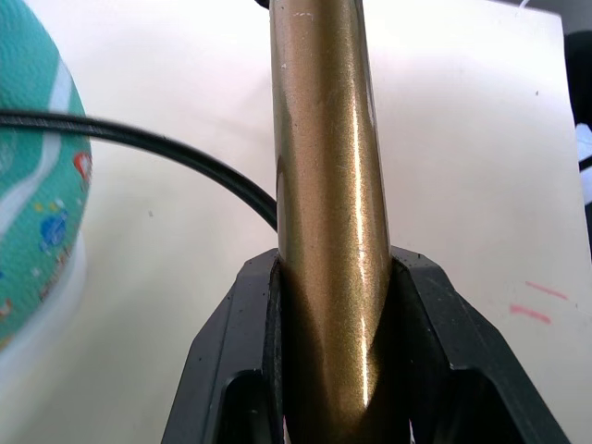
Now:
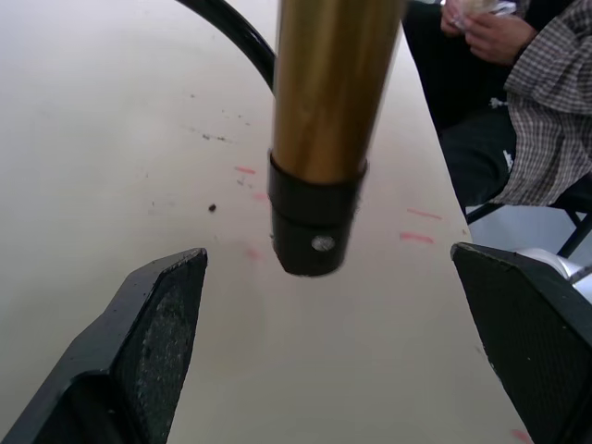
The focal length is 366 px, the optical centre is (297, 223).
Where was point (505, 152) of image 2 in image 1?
out of view
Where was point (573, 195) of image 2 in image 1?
out of view
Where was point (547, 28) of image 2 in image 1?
out of view
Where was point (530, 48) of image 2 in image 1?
out of view
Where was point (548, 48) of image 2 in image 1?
out of view
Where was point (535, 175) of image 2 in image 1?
out of view
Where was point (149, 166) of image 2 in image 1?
hidden
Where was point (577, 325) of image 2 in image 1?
on the gripper
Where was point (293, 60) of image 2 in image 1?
moved
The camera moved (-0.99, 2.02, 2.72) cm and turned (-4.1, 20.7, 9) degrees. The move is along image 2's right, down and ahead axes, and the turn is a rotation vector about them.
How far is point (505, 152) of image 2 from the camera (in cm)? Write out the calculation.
In image 1: out of view, so can't triangulate
Depth ≈ 71.2 cm
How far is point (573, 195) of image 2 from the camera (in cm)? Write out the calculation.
In image 1: out of view, so can't triangulate
Depth ≈ 80.5 cm
